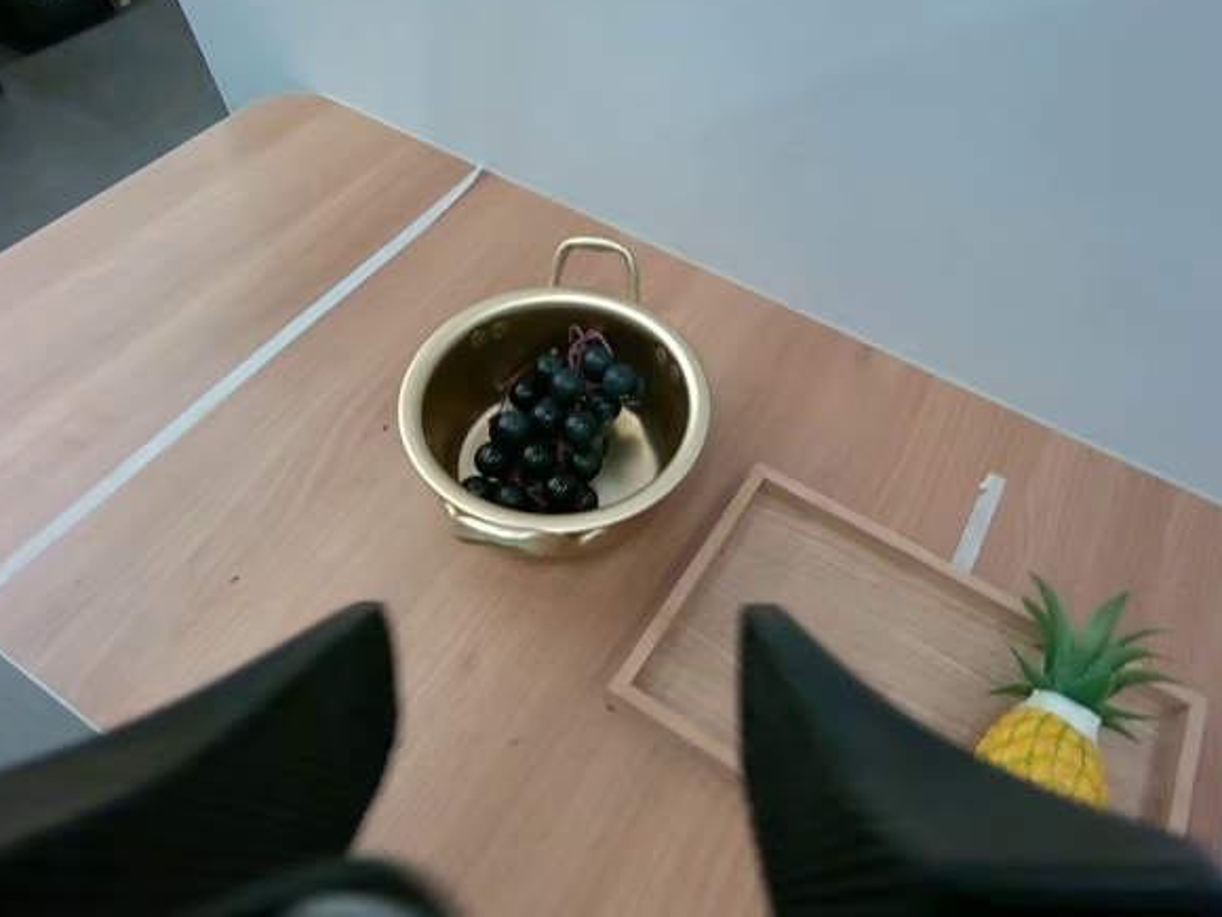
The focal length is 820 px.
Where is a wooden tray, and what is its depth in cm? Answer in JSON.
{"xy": [917, 627], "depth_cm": 44.3}
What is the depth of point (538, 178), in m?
0.638
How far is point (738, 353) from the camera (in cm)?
56.4
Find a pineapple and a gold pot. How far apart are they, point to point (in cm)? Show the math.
Pineapple: pixel (1043, 738), depth ≈ 35.4 cm
Gold pot: pixel (464, 367), depth ≈ 47.9 cm
Gap in the image plane ≈ 32.8 cm
Depth gap = 47.9 - 35.4 = 12.5 cm
Distance = sqrt(gap in the image plane^2 + depth gap^2) = sqrt(32.8^2 + 12.5^2) = 35.1 cm
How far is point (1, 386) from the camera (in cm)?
50.5
